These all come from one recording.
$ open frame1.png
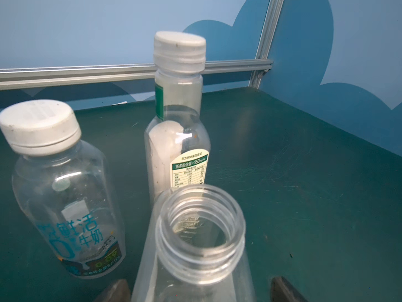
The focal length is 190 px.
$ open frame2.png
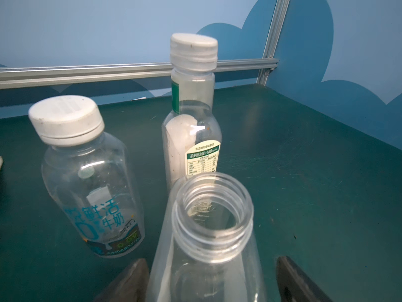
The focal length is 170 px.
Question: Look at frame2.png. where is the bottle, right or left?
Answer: Left.

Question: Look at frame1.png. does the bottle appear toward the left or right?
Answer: Left.

